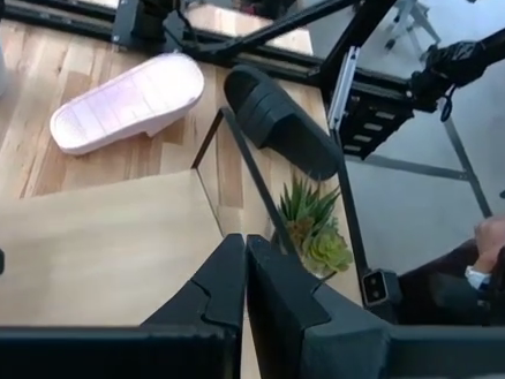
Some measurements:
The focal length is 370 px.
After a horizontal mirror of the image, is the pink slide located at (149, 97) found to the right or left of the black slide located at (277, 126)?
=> right
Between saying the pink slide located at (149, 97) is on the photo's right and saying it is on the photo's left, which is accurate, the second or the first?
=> the second
